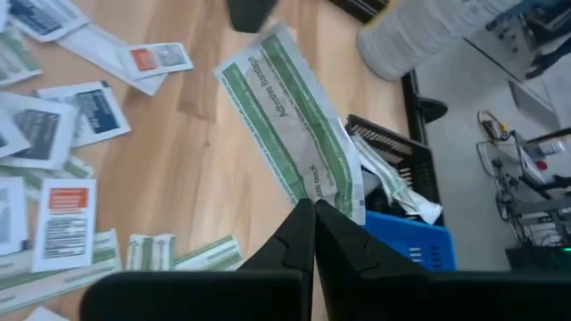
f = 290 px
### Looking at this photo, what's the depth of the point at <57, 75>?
227 mm

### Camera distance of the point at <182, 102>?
278 mm

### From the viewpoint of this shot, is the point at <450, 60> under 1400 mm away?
nope

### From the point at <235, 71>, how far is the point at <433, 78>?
3053 mm

